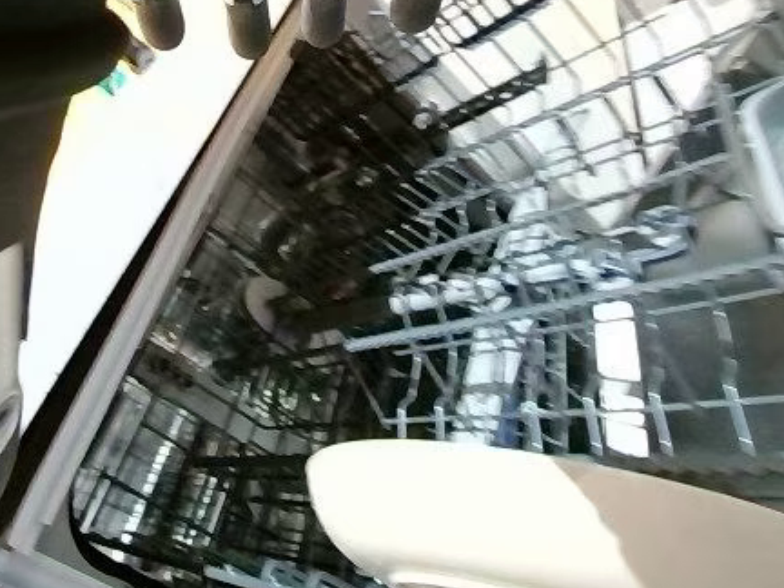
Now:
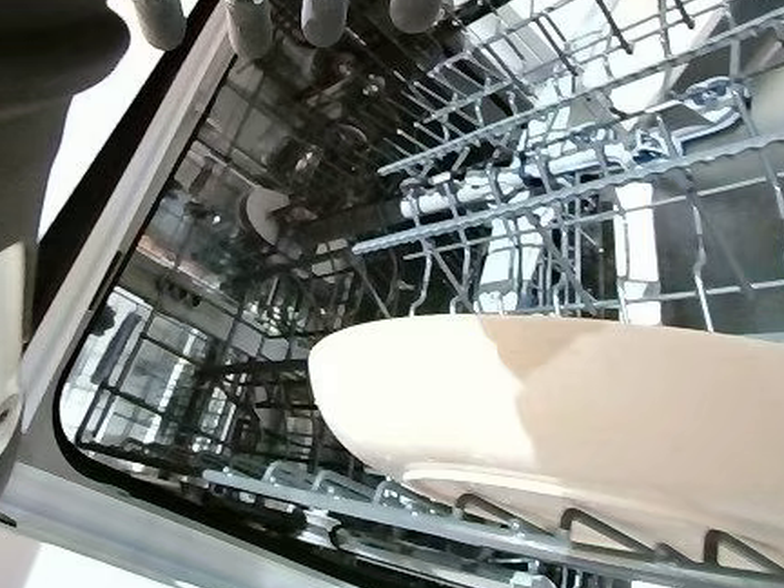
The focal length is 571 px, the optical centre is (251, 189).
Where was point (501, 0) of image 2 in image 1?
[482, 110]
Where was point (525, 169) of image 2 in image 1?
[504, 277]
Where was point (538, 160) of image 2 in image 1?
[515, 269]
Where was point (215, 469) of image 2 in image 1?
[214, 565]
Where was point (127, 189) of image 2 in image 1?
[145, 289]
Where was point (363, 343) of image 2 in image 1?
[363, 460]
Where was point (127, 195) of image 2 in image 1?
[145, 295]
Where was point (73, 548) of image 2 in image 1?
out of view
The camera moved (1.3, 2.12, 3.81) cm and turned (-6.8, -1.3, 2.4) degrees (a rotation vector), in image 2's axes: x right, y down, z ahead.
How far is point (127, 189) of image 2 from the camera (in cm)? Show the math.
Same point in image 1: (145, 289)
Lens distortion: small
Corrected for the turn = (145, 289) rotated by (6.8, 1.3, -2.4) degrees = (163, 224)
Disparity in x = 163 - 127 = 36 px
Pixels from centre = 163 - 251 = -88 px
Depth = (focal length * move right - pixels from centre * move ahead) / disparity = (571 * 1.3 - (-88) * 3.81) / 36 = (742.3 - (-335.28)) / 36 = 1077.58 / 36 = 29.9 cm
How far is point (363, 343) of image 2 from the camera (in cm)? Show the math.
Same point in image 1: (363, 460)
Lens distortion: small
Corrected for the turn = (363, 460) rotated by (6.8, 1.3, -2.4) degrees = (380, 377)
Disparity in y = 377 - 343 = 34 px
Pixels from centre = 377 - 189 = 188 px
Depth = (focal length * move down - pixels from centre * move ahead) / disparity = (571 * 2.12 - 188 * 3.81) / 34 = (1210.52 - 716.28) / 34 = 494.24 / 34 = 14.5 cm
